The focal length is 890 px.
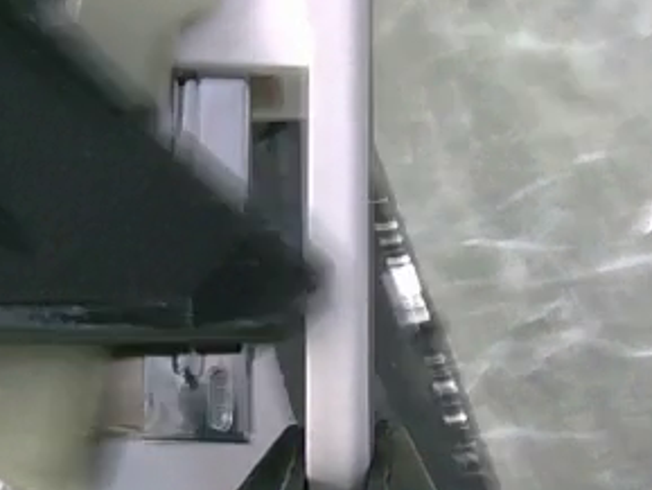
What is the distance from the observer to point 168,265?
110 mm

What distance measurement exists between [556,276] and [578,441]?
5.6cm

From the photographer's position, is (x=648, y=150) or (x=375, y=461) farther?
(x=648, y=150)

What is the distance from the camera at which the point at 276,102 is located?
0.130m

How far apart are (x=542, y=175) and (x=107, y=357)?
0.688 ft

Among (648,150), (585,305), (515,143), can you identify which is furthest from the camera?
(515,143)

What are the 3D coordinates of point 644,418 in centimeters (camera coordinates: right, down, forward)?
(10.0, 5.4, 26.9)

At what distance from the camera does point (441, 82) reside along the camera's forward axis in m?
0.350

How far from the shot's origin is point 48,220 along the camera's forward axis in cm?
10.7

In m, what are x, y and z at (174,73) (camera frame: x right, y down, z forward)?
(-0.021, -0.023, 0.126)

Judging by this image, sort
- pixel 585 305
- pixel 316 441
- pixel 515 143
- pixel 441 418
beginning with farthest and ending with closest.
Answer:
1. pixel 441 418
2. pixel 515 143
3. pixel 585 305
4. pixel 316 441

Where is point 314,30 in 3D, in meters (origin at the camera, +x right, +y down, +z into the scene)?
(-0.001, -0.029, 0.123)

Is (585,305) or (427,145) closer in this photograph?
(585,305)

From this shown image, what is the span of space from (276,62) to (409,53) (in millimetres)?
252

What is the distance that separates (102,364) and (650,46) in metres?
0.206

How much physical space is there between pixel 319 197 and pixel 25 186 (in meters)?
0.037

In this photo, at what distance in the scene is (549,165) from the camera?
30.2 centimetres

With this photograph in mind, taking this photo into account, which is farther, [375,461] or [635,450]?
[635,450]

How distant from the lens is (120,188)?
109mm

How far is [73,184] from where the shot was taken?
108mm

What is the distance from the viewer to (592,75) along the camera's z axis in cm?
28.7

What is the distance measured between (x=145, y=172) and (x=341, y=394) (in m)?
0.038

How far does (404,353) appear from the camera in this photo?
368 mm
